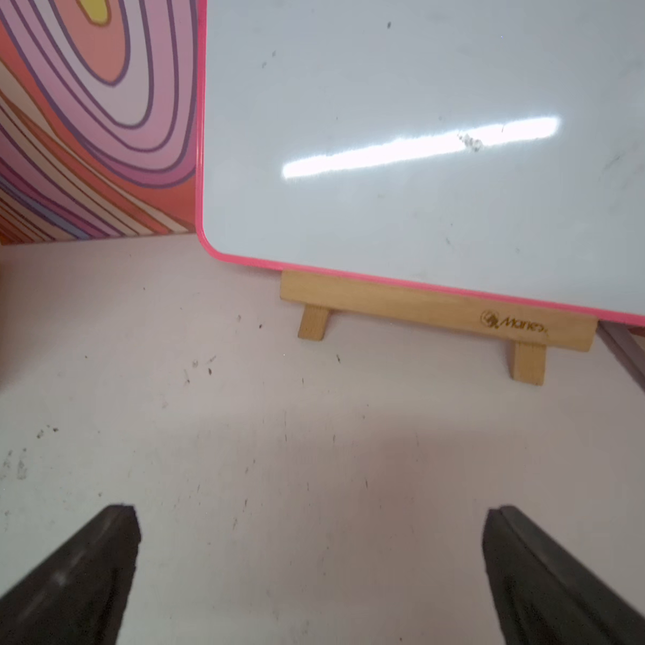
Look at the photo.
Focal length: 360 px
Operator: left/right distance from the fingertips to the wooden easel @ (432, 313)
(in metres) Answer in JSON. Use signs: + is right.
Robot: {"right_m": 0.073}
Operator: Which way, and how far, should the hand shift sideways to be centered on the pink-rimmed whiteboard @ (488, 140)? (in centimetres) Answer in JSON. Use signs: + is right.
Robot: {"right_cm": 10.0}
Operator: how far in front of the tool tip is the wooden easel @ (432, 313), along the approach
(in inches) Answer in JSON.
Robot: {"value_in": 5.8}
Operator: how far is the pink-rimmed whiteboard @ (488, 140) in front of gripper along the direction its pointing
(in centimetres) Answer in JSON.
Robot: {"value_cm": 17.5}
